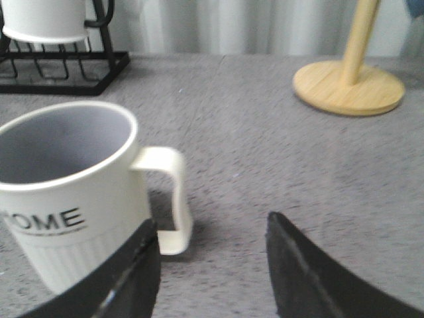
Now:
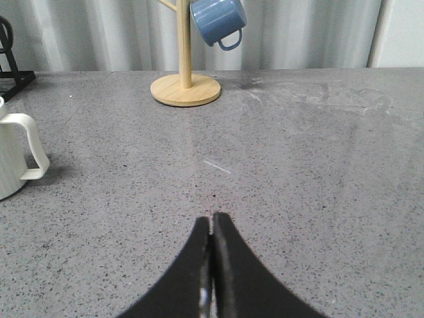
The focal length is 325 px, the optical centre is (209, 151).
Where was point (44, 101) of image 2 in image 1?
[148, 96]
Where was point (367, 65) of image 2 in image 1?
out of view
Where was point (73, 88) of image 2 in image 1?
[180, 78]
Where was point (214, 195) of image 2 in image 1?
out of view
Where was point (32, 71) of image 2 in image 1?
[126, 53]
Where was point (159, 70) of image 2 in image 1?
[285, 54]
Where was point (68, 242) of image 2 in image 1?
out of view
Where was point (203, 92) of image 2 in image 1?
[379, 93]
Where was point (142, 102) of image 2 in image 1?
[284, 104]
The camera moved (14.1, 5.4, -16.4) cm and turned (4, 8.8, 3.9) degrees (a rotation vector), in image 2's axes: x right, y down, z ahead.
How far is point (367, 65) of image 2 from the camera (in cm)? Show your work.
Same point in image 1: out of view, so can't triangulate
Estimated depth ≈ 71.7 cm
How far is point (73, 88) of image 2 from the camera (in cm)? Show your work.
Same point in image 1: (180, 78)
Lens distortion: small
Corrected for the turn = (180, 78) rotated by (-4, -8.8, -3.9) degrees = (125, 104)
Disparity in x = 125 - 73 = 52 px
Pixels from centre = 125 - 209 = -84 px
Depth = (focal length × move right - pixels from centre × move ahead) / disparity = (325 × 14.1 - (-84) × (-16.4)) / 52 = (4582.5 - 1377.6) / 52 = 3204.9 / 52 = 61.6 cm
